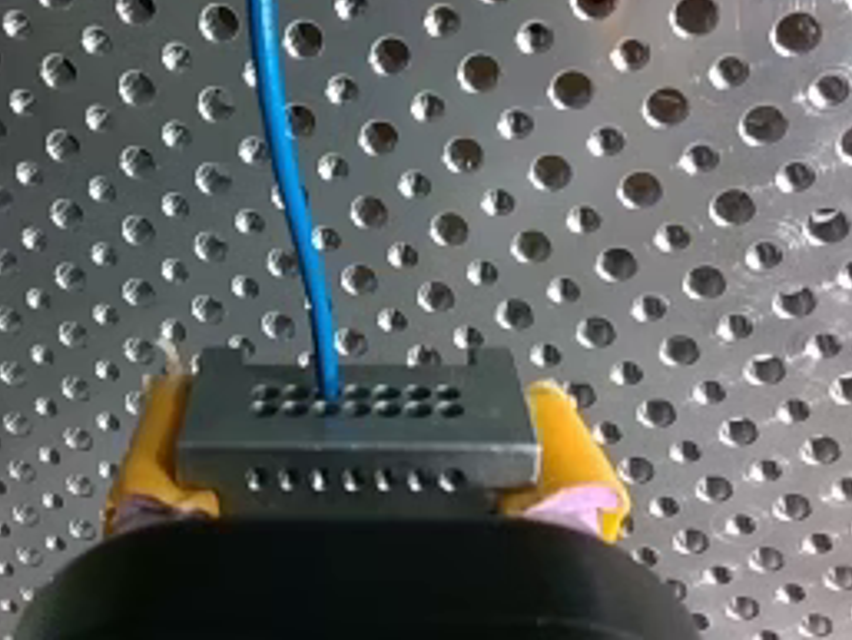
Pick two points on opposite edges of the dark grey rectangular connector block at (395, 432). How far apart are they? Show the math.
Real size ≈ 4.0 cm
Opposite edges: (184, 430), (535, 434)
Size in the image = sqrt((535 - 184)^2 + (434 - 430)^2) = 351 px
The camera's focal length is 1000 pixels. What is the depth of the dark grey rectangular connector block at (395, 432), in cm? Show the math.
Depth = focal length * real size / size in the image = 1000 * 4.0 / 351 = 11.4 cm
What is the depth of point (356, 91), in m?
0.231
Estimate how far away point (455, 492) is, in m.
0.111
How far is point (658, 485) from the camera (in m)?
0.267
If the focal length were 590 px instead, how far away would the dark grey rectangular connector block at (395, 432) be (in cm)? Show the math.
Depth = focal length * real size / size in the image = 590 * 4.0 / 351 = 6.7 cm
